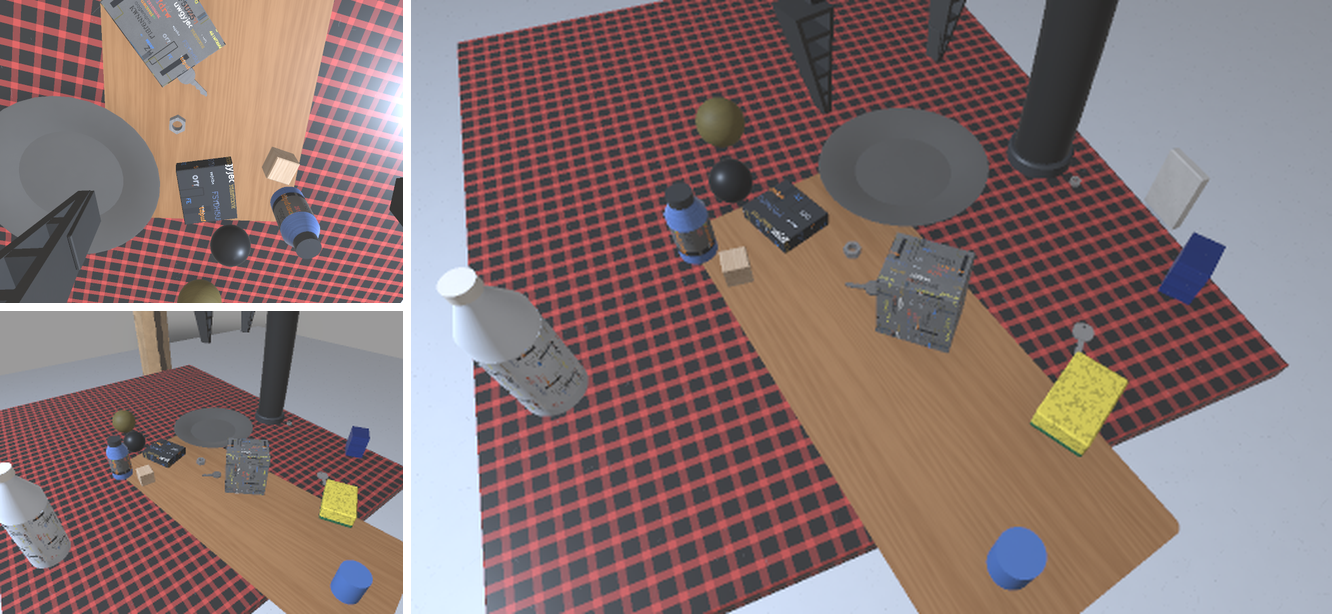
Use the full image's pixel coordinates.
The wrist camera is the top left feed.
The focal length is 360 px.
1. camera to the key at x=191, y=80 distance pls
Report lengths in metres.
I'd say 0.415 metres.
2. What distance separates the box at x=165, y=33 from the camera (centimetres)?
Somewhere near 30.0 centimetres.
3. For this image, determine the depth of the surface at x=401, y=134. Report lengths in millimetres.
About 461 millimetres from the camera.
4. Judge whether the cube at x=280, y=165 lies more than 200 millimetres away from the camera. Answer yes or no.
Yes
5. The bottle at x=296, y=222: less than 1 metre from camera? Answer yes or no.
Yes
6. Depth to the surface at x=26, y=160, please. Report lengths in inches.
About 17.8 inches from the camera.
